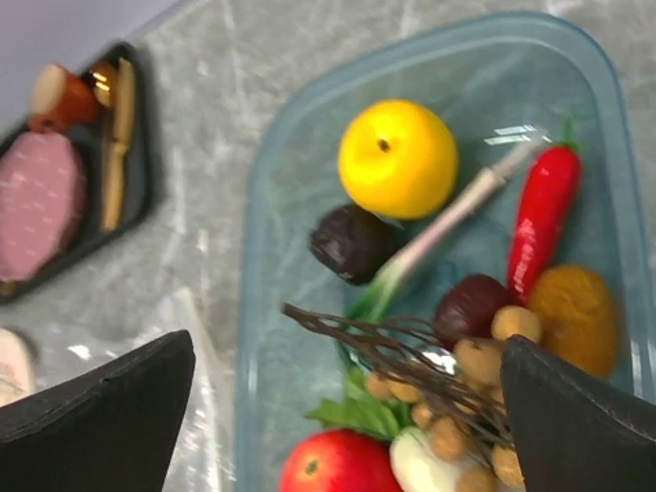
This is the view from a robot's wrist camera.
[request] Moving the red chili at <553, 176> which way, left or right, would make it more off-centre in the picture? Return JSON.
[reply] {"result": "right"}
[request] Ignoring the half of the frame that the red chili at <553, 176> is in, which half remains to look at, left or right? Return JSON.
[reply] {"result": "left"}
